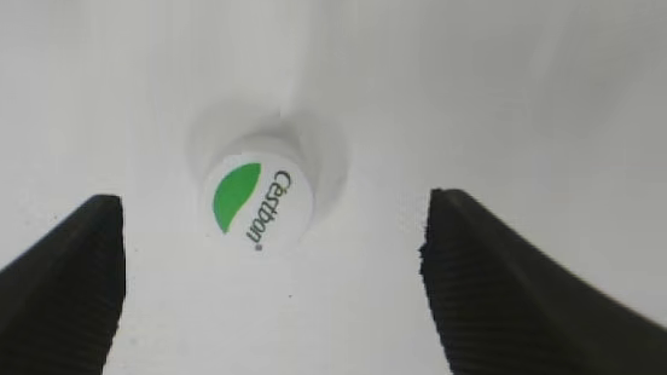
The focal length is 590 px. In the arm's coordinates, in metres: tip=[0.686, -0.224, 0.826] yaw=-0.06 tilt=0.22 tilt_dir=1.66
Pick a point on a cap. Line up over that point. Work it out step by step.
Cap: pixel (257, 198)
Spot straight below the gripper: (279, 188)
Offset right in the image ≈ -0.005 m
Offset up in the image ≈ -0.003 m
Image right, in the arm's axes = (cos(yaw), sin(yaw)) = (cos(-0.06), sin(-0.06)) = (0.998, -0.060)
Image up, in the arm's axes = (-sin(yaw), cos(yaw)) = (0.060, 0.998)
Move = offset right × image right + offset up × image up = -0.005 × (0.998, -0.060) + (-0.003) × (0.060, 0.998) = (-0.005, -0.003) m
Target = tip + move = (0.686, -0.224) + (-0.005, -0.003) = (0.681, -0.227) m
Length of the move = √((-0.005)² + (-0.003)²) = 0.006 m
Lined up to begin with (within 0.02 m)? 0.006 < 0.02, so yes
